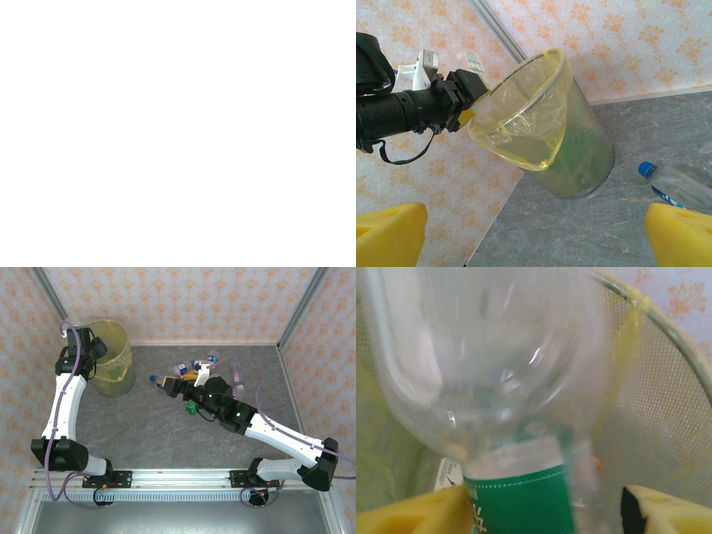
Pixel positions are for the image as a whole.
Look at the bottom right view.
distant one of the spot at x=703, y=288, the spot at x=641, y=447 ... The spot at x=703, y=288
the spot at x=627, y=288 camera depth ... 225 mm
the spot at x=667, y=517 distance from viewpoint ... 67 mm
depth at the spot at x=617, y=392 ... 273 mm
